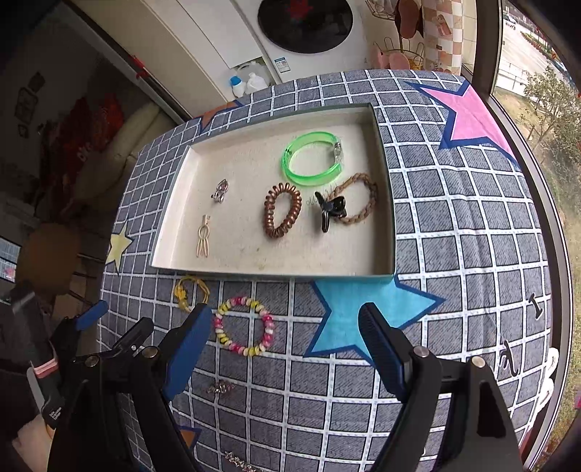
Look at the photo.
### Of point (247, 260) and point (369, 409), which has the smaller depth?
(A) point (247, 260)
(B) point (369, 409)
(B) point (369, 409)

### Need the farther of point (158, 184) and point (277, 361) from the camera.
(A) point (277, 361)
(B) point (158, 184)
(B) point (158, 184)

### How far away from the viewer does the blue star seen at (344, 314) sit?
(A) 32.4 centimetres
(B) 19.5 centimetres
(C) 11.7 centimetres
(B) 19.5 centimetres

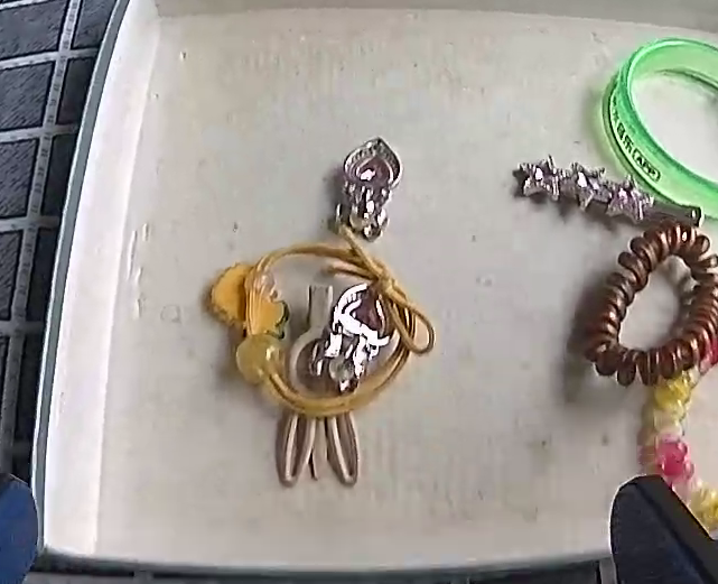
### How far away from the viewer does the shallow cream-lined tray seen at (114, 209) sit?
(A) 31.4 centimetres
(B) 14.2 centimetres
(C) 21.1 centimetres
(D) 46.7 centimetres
(C) 21.1 centimetres

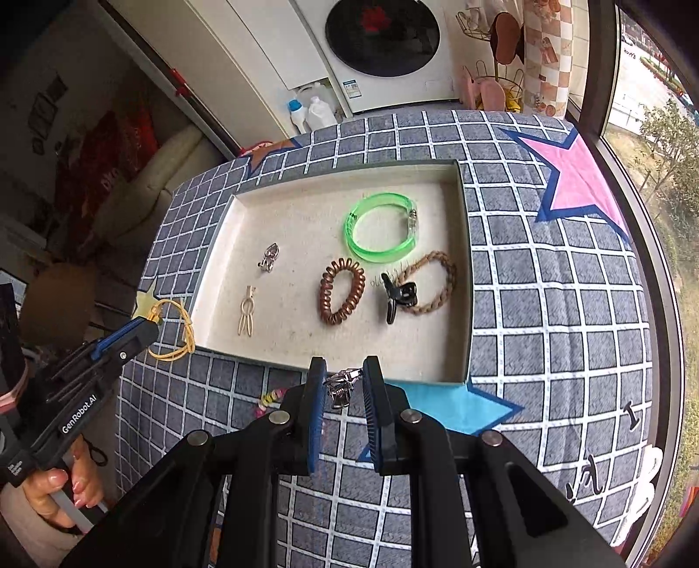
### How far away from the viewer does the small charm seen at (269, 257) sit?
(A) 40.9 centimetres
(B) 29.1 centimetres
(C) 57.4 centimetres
(B) 29.1 centimetres

